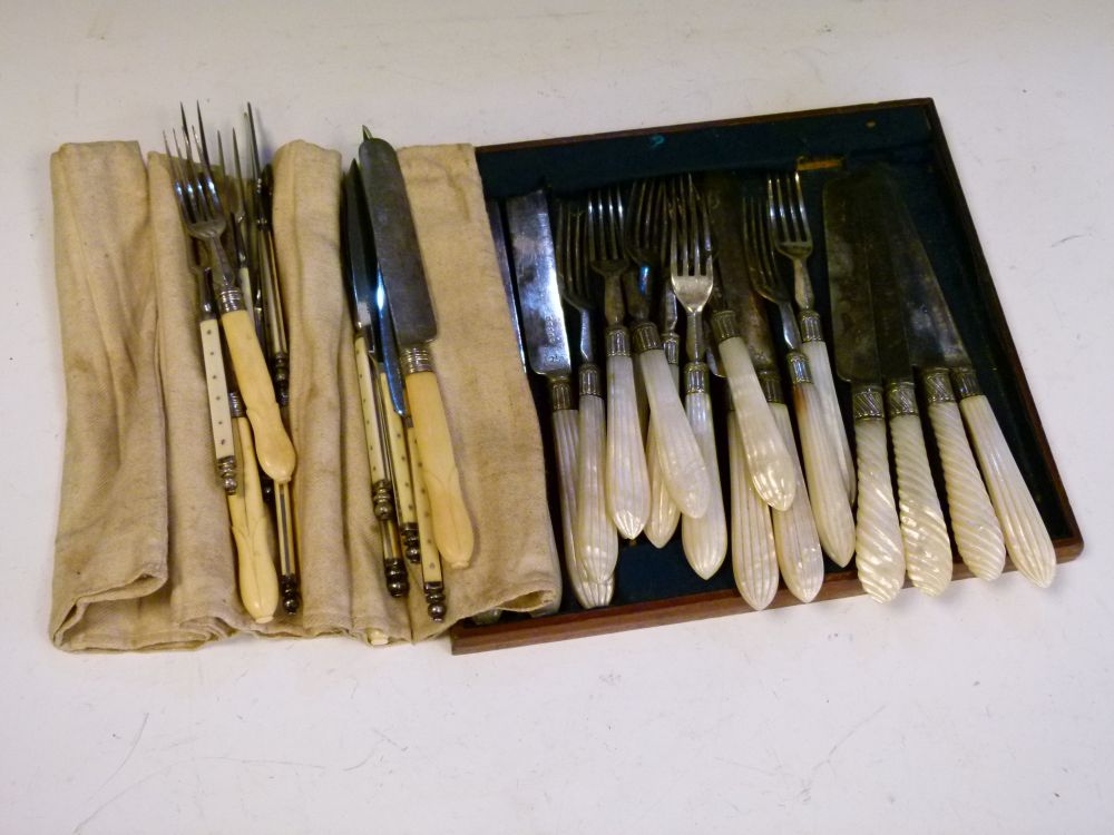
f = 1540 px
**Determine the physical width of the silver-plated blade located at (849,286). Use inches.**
0.8 in.

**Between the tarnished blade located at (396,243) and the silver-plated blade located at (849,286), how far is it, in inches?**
8.6 in.

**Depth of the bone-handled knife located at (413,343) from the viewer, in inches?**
27.4 in.

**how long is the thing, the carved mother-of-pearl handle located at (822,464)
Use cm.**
9.8 cm.

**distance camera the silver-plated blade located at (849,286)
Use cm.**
74.4 cm.

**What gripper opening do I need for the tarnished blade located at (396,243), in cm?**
1.9 cm.

